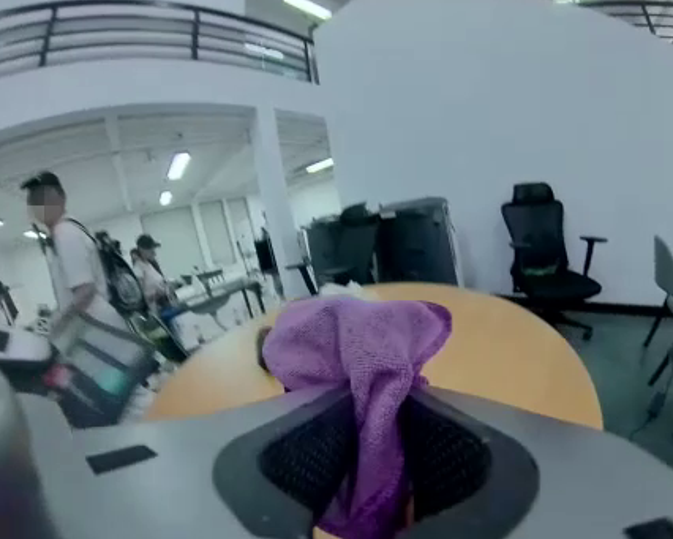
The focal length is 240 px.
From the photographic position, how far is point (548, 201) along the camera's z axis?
4.412 feet

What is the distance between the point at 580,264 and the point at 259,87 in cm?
354.1

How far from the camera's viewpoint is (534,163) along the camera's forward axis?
1.372 m

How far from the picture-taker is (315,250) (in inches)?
92.04

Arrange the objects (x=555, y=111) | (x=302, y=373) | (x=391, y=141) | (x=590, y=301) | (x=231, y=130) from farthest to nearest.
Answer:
(x=231, y=130) > (x=391, y=141) > (x=590, y=301) > (x=555, y=111) > (x=302, y=373)

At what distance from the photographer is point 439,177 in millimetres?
1986

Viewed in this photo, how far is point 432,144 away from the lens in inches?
76.37

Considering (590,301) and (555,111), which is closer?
(555,111)

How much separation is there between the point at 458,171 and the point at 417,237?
0.861 meters

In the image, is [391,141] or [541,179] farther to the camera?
[391,141]

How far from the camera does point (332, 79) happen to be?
8.248 ft

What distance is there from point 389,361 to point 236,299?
9.243 feet

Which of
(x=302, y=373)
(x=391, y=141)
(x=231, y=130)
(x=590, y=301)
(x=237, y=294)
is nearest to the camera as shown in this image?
(x=302, y=373)

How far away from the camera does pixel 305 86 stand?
2601mm

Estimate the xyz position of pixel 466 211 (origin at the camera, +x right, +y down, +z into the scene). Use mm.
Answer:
(1152, -534, 1891)

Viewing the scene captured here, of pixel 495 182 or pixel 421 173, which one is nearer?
pixel 495 182

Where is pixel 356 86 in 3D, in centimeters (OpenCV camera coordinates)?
(14.6, -207.3, 231.2)

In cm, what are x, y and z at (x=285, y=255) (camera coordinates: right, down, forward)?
(-57.2, -15.6, 267.2)

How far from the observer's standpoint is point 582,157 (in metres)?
1.099

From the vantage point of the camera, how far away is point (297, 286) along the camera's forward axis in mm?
2695

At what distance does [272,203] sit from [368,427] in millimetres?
2662

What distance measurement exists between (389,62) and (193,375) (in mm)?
2879

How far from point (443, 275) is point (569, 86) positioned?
182.9 centimetres
